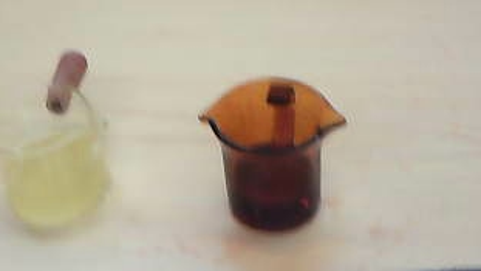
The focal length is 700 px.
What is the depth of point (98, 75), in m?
0.496
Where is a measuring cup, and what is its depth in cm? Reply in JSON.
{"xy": [272, 123], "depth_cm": 36.0}
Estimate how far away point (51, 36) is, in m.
0.544
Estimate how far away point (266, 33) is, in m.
0.503
